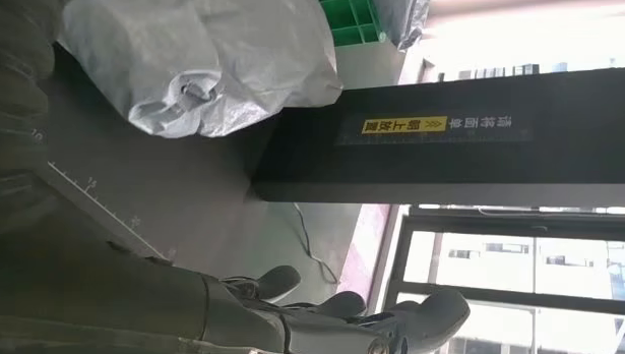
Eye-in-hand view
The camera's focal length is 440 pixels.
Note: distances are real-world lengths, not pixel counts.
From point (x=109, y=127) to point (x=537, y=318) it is 307.6 cm.
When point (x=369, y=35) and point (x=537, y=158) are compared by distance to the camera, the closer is point (x=537, y=158).
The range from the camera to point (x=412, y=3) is 60.3 cm.
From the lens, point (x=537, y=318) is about 275.8 cm away.
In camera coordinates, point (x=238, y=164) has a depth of 49.2 cm.
